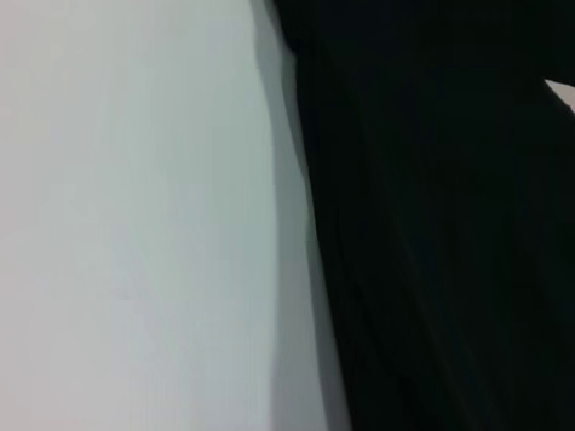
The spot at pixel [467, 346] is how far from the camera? 9.4 in.
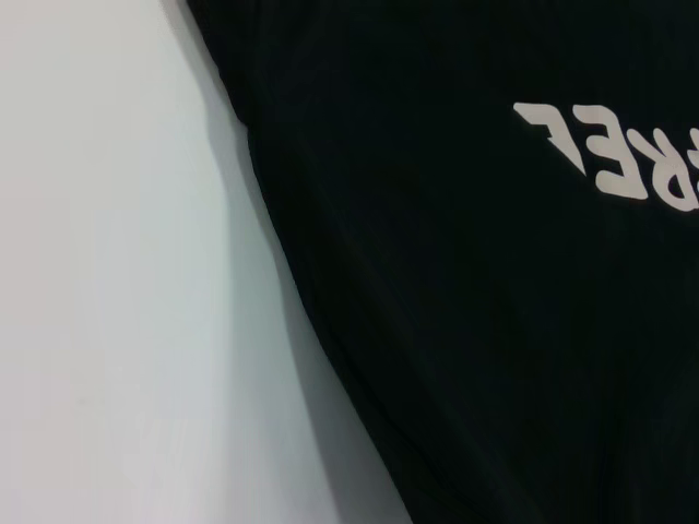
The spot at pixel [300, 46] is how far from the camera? 10.0 in.
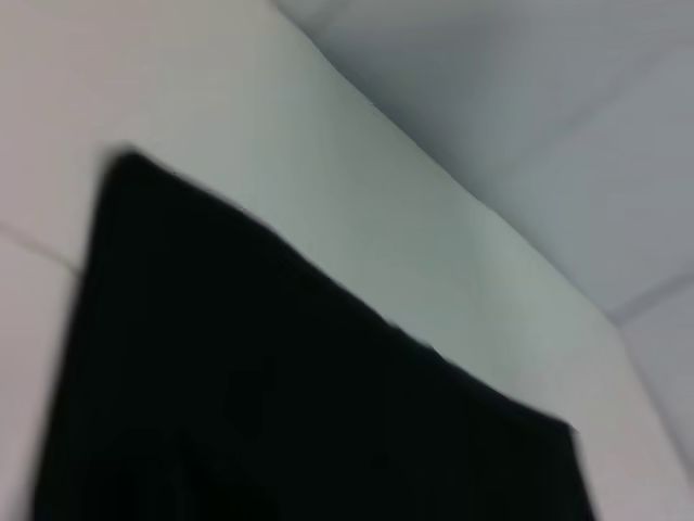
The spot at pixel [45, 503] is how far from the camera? 8.9 in.
